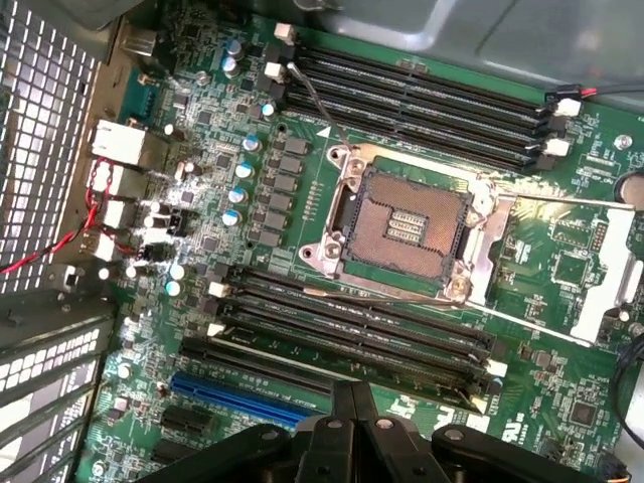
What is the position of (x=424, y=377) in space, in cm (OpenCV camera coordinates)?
(5.6, 7.2, 21.4)

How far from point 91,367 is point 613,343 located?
0.284 m

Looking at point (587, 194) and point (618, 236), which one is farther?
point (587, 194)

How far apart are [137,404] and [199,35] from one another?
21.1 cm

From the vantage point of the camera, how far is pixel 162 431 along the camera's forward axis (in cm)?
22.4

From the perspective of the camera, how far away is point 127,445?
225 millimetres

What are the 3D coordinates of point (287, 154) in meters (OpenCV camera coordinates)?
(-0.018, -0.050, 0.216)

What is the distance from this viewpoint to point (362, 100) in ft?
0.696

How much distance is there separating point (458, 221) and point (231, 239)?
4.87 inches

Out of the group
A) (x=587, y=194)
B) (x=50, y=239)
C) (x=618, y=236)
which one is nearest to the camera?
(x=618, y=236)

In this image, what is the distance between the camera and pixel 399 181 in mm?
213

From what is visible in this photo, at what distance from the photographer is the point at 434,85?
21.1 centimetres

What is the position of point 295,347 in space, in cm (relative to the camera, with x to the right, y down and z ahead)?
(-1.3, 5.3, 20.6)

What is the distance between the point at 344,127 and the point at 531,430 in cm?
19.5

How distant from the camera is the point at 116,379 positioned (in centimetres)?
22.5

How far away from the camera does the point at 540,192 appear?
0.211 m

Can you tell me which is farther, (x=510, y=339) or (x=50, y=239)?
(x=510, y=339)

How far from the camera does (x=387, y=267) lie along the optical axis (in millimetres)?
215

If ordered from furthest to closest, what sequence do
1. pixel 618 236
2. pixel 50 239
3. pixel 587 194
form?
pixel 587 194 > pixel 50 239 > pixel 618 236

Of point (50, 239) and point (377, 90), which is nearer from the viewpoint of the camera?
point (50, 239)

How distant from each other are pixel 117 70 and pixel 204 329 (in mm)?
141

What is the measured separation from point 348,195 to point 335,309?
6.2cm

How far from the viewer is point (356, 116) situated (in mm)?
213
